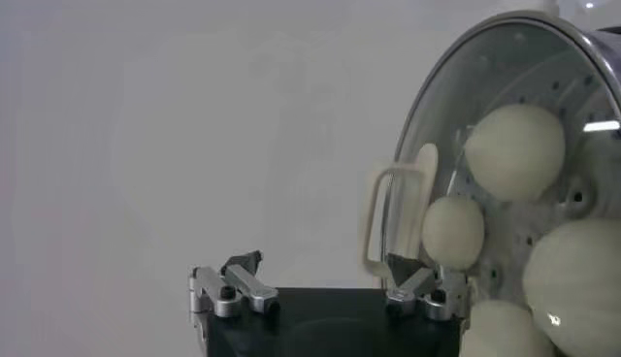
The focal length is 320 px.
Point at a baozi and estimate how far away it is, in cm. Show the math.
Position in the image: (514, 151)
Edges: (483, 119), (552, 182)
Size in the image = sqrt((552 - 483)^2 + (182 - 119)^2) = 93 px
True size ≈ 6.5 cm
Distance from the camera = focal length * true size / size in the image = 320 * 6.5 / 93 = 22.4 cm
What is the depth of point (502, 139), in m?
0.23
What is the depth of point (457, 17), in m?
0.51
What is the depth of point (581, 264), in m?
0.16
